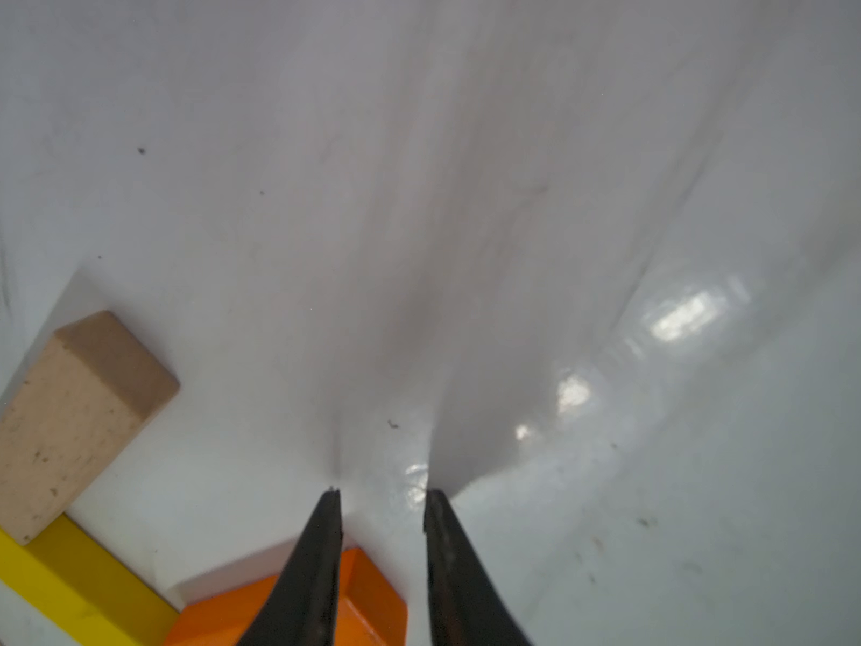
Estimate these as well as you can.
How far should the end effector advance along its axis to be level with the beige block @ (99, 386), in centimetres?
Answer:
That'd be 0.5 centimetres.
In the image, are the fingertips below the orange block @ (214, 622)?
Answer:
No.
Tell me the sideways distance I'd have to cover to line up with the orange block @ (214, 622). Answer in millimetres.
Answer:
Just about 56 millimetres to the left.
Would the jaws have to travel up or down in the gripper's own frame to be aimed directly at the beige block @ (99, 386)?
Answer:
Shift up.
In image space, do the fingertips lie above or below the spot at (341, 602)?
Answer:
In the image, the fingertips are above the spot at (341, 602).
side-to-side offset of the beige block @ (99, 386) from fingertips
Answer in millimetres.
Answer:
Looks like 67 millimetres to the left.
